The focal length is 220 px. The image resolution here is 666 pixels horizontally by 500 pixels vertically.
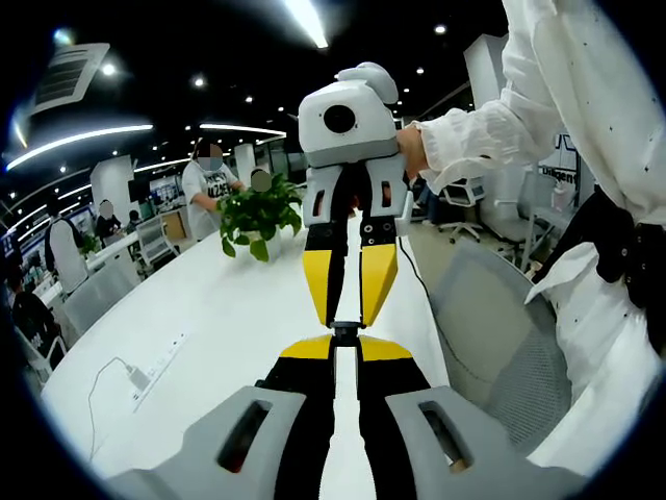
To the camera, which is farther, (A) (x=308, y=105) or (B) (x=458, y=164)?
(B) (x=458, y=164)

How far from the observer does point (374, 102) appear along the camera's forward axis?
0.438 ft

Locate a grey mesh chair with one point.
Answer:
(501, 334)

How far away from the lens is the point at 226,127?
4437 millimetres

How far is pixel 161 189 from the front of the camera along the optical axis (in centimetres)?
418.2

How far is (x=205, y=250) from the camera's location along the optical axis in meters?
1.031

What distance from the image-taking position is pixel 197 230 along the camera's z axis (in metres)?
1.442

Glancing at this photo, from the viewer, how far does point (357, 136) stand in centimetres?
15.3

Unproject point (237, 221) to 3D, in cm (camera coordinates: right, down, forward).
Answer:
(-34.9, -7.7, 68.9)

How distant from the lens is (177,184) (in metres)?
4.579

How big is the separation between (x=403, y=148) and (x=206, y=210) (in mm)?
1587

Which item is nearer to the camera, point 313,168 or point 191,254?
point 313,168

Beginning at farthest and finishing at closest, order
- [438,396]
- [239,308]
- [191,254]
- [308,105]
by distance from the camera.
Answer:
1. [191,254]
2. [239,308]
3. [308,105]
4. [438,396]

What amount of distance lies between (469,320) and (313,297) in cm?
31.4

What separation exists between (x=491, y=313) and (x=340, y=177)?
30.7 cm

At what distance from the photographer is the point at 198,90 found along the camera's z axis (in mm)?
2686

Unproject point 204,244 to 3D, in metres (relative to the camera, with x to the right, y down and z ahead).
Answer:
(-0.822, 0.002, 1.149)

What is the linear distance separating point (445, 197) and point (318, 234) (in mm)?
2434
